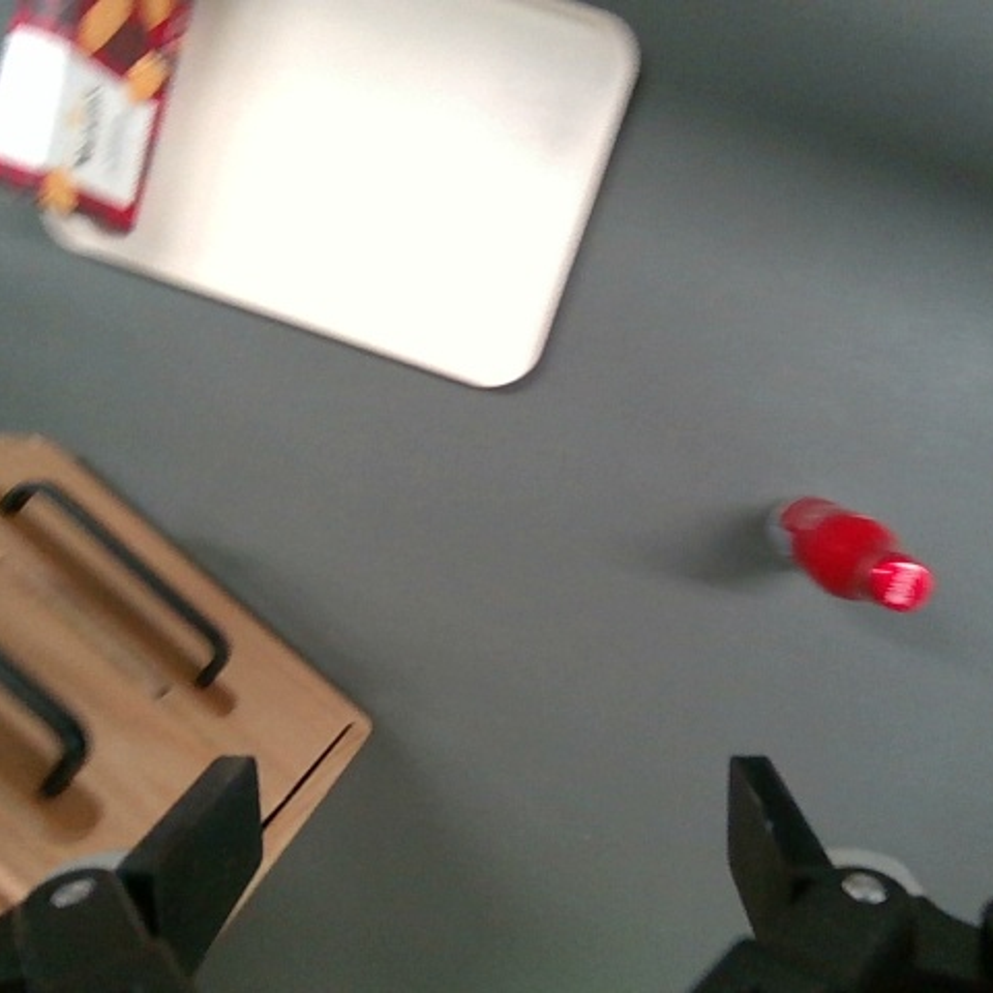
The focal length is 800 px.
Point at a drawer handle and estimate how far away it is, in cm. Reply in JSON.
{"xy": [25, 491], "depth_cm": 48.1}
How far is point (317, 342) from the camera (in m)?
0.592
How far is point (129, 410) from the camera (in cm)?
60.6
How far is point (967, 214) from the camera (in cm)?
55.5
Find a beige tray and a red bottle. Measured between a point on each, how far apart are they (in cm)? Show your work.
Beige tray: pixel (375, 174), depth ≈ 57.6 cm
Red bottle: pixel (849, 553), depth ≈ 44.0 cm
Gap across the image ≈ 39.3 cm
Depth gap = 57.6 - 44.0 = 13.6 cm
Total distance = √(gap across the image² + depth gap²) = √(39.3² + 13.6²) = 41.6 cm
